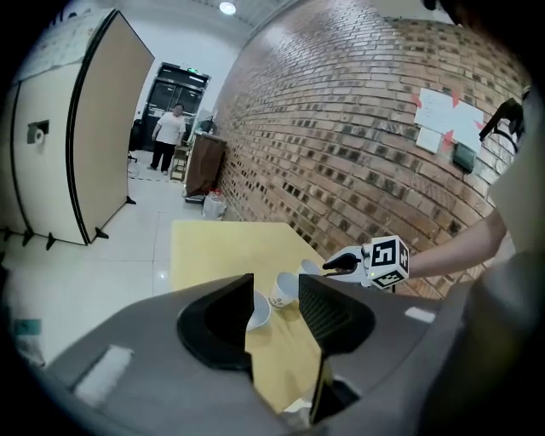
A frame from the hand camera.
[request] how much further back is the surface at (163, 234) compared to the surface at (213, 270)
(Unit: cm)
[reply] 80.1cm
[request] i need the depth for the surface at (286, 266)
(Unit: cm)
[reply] 45.5cm
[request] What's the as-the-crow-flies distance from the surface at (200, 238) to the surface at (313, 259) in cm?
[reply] 48.4cm
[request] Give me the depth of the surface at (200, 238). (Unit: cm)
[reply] 40.4cm
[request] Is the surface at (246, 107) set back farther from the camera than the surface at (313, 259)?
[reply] yes
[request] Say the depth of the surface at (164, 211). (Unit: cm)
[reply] 141.1cm
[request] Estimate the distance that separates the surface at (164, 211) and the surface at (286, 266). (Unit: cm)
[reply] 179.3cm
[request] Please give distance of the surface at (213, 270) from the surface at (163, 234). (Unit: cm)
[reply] 129.2cm
